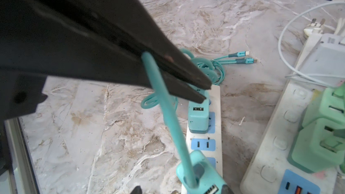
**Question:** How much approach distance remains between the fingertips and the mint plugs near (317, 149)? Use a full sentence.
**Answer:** The along-axis distance from the fingertips to the mint plugs near (317, 149) works out to 3.9 centimetres.

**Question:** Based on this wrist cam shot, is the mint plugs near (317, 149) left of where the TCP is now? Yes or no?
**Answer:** no

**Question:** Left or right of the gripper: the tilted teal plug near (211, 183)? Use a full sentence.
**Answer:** The side of the gripper that the tilted teal plug near (211, 183) is on is the right.

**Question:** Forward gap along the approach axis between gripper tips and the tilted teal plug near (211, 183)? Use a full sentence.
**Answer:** The tilted teal plug near (211, 183) lies ahead of the gripper tips, along the gripper axis, by 0.8 centimetres.

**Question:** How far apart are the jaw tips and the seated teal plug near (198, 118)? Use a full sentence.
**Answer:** The seated teal plug near (198, 118) is located 8.9 centimetres from the end effector's fingertips.

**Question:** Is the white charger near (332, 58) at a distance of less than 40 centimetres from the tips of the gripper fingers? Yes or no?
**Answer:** yes

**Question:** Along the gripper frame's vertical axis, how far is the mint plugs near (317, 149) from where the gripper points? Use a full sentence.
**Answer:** To bring the jaws onto the mint plugs near (317, 149) vertically in the wrist view, the gripper should travel 0.4 centimetres up.

